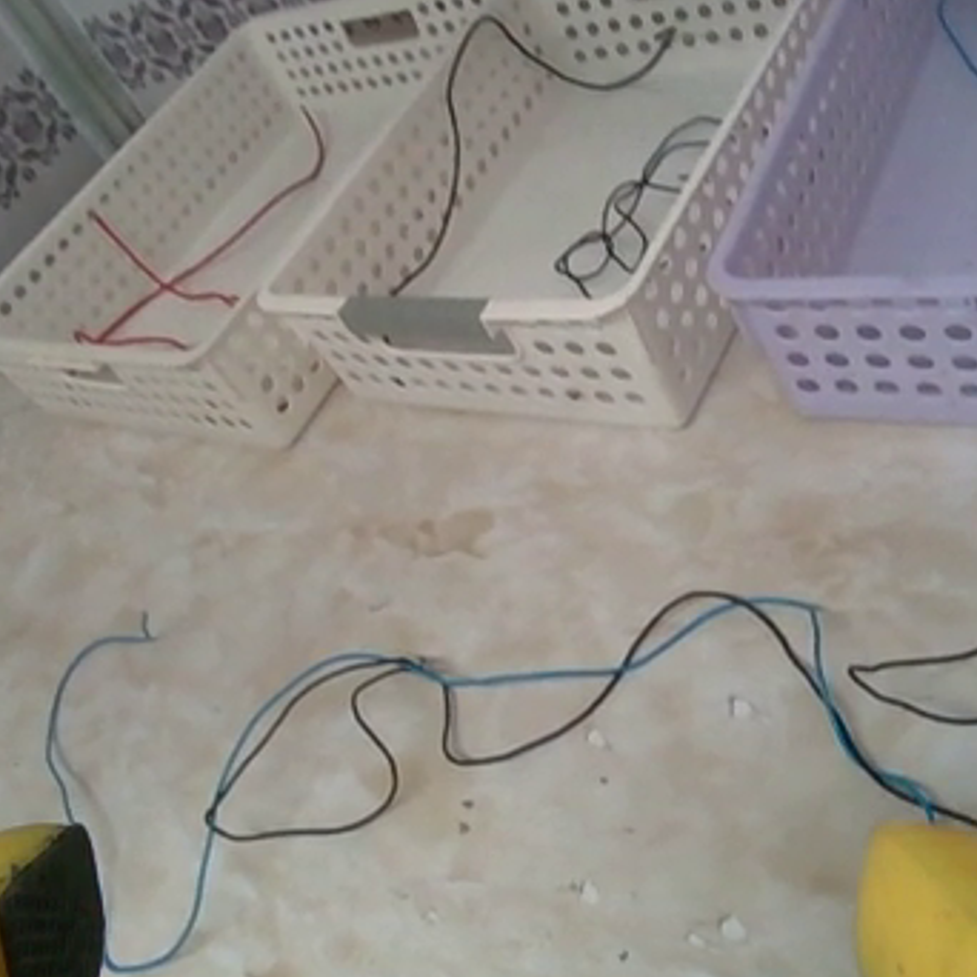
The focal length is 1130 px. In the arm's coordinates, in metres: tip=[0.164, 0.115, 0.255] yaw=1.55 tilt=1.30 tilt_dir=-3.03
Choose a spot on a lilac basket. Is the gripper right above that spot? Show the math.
Lilac basket: pixel (947, 249)
Where the gripper would land: below the image
Error right in the image ~ 0.110 m
Error up in the image ~ 0.356 m
Image right, in the arm's axes = (cos(yaw), sin(yaw)) = (cos(1.55), sin(1.55)) = (0.021, 1.000)
Image up, in the arm's axes = (-sin(yaw), cos(yaw)) = (-1.000, 0.021)
Move = error right * image right + error up * image up = 0.110 * (0.021, 1.000) + 0.356 * (-1.000, 0.021) = (-0.354, 0.117) m
Goal = tip + move = (0.164, 0.115) + (-0.354, 0.117) = (-0.190, 0.232) m
Distance to move = sqrt((-0.354)**2 + 0.117**2) = 0.373 m
Lined up (within 0.02 m)? 0.373 >= 0.02, so no
